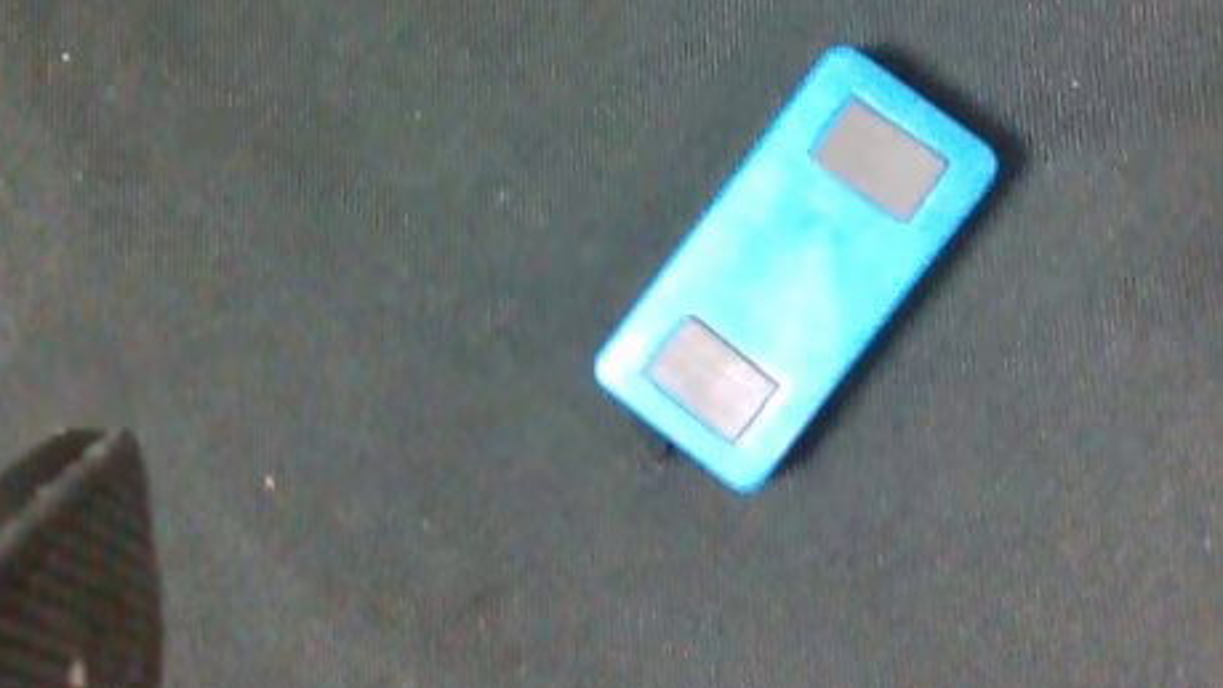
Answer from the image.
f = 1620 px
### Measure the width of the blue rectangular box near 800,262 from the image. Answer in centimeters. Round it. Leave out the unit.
5

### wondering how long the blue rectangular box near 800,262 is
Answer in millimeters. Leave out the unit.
112

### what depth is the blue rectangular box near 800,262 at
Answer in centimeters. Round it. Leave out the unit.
41

